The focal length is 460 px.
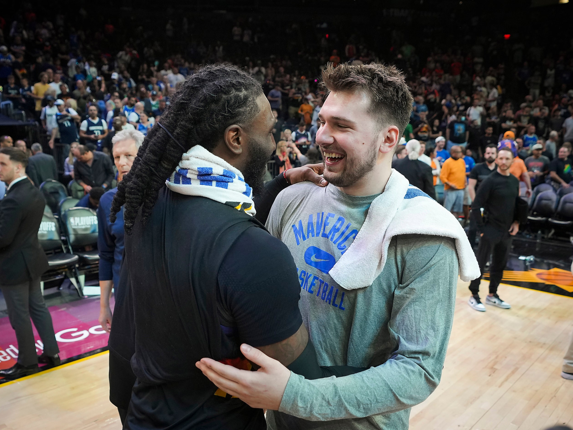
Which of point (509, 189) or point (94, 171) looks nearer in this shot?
point (509, 189)

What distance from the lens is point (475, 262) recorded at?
1.30m

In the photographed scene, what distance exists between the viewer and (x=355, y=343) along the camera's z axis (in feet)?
4.41

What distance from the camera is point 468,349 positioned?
4.33 meters

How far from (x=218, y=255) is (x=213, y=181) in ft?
0.66

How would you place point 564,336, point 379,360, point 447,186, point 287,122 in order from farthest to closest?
1. point 287,122
2. point 447,186
3. point 564,336
4. point 379,360

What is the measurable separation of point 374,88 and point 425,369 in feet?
2.59

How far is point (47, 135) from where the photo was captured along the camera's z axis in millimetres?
9507

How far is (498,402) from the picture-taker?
136 inches

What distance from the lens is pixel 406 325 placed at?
1.22 metres

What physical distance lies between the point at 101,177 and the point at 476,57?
16.0m

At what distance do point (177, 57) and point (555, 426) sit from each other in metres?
16.3

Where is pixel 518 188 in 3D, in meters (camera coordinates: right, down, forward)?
(2.65, -0.30, 5.35)

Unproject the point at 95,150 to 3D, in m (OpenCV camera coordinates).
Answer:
(-3.25, -1.09, 7.79)

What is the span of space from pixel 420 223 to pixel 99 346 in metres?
3.79

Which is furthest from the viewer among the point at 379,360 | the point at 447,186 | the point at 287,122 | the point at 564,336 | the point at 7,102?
the point at 287,122

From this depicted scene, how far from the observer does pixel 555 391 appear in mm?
3645

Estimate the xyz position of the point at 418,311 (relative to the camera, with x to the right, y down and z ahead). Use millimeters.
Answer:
(344, 253, 1217)

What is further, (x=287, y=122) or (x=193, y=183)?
(x=287, y=122)

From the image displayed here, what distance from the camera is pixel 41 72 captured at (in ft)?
36.0

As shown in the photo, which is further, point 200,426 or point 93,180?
point 93,180

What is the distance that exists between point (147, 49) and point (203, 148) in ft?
53.2

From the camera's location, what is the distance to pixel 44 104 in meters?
10.3
